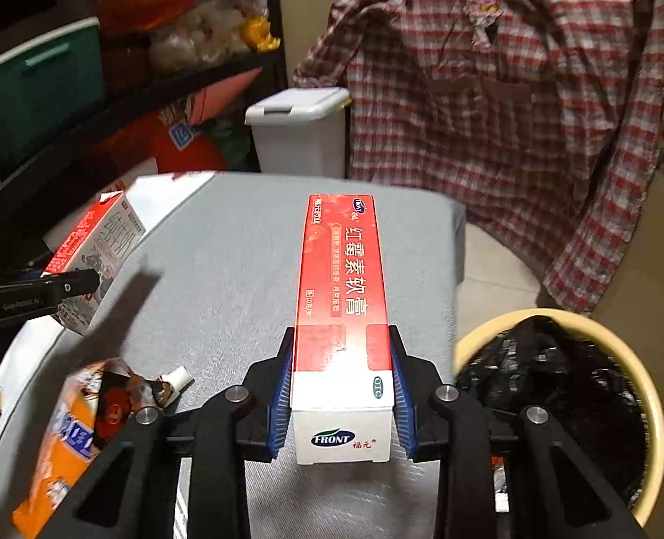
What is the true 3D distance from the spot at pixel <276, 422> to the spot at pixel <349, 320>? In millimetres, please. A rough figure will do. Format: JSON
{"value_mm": 46}
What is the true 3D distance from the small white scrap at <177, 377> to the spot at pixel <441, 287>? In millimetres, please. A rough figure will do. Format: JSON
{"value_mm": 226}
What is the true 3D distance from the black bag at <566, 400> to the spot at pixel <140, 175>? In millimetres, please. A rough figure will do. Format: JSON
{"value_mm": 732}
